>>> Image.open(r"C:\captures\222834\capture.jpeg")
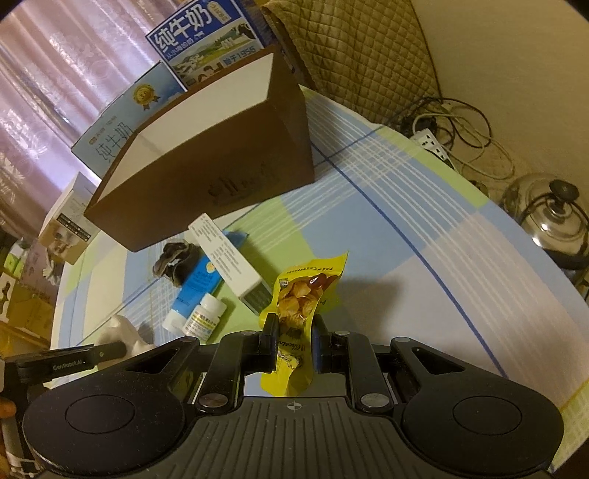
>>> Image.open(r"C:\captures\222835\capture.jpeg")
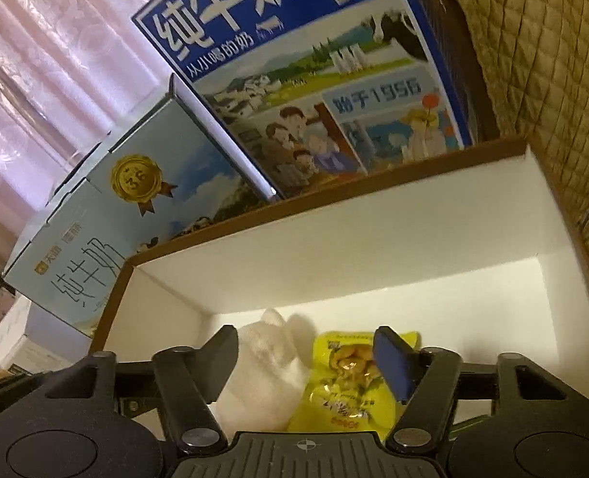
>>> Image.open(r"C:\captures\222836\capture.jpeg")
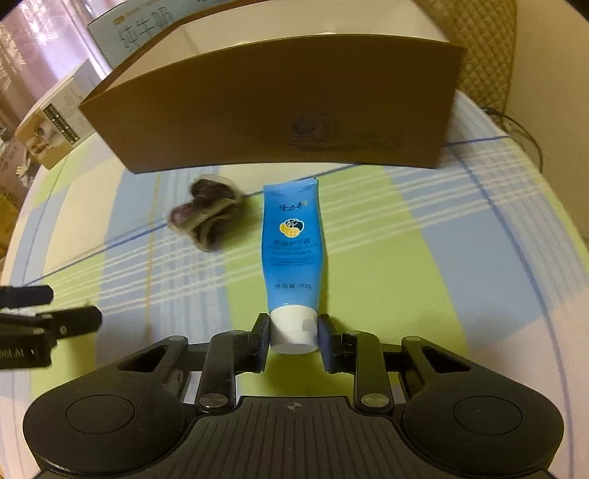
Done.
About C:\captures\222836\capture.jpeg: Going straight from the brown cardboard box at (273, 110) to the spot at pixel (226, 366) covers 7.3 inches.
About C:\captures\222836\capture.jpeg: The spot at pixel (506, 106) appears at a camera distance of 22.7 inches.
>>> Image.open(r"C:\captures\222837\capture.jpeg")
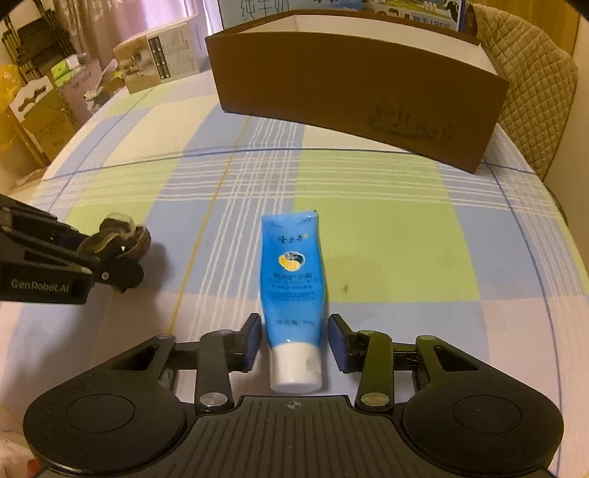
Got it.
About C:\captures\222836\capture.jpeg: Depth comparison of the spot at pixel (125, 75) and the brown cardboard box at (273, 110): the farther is the spot at pixel (125, 75).
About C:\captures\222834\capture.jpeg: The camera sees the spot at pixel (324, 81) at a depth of 23.8 inches.
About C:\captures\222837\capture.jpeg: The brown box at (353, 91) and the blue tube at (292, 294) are 8.8 inches apart.
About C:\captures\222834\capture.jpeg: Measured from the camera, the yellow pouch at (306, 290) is 5.5 inches away.
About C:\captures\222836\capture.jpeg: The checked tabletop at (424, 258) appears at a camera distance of 7.1 inches.
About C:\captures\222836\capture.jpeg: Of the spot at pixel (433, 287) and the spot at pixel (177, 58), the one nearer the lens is the spot at pixel (433, 287).
